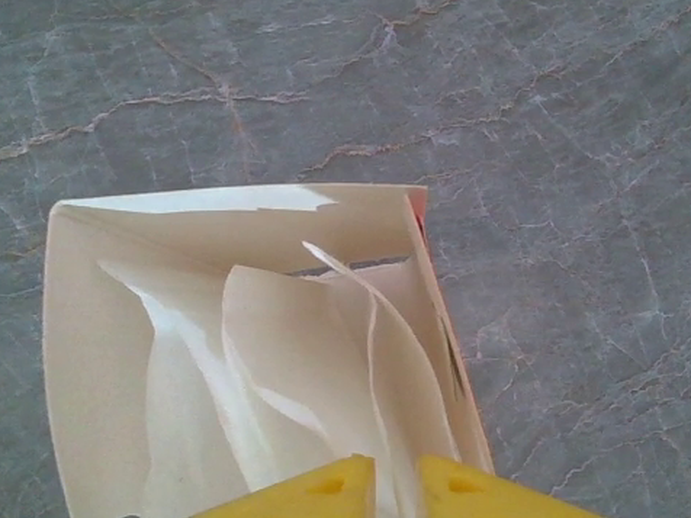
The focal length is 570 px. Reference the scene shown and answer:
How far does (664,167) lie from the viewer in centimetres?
22.2

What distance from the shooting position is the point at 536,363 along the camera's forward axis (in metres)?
0.208

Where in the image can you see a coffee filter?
(307,346)

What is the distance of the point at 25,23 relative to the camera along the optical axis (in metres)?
0.220

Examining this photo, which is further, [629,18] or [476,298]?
[629,18]

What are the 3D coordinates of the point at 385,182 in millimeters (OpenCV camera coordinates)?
(16, -29, 218)

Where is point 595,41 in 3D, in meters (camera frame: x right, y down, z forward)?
(0.105, -0.091, 0.229)

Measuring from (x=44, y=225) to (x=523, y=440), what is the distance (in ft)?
0.621

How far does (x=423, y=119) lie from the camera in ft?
0.725

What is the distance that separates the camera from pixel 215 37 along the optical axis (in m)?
0.222

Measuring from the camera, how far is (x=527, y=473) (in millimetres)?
202

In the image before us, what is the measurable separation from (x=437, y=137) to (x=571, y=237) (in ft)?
0.215

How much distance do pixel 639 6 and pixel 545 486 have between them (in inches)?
7.94

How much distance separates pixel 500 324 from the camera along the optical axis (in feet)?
0.689

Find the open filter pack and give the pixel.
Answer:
(97, 346)

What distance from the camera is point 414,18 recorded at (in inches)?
8.94

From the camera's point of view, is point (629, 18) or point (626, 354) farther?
point (629, 18)

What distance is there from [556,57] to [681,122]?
59 millimetres
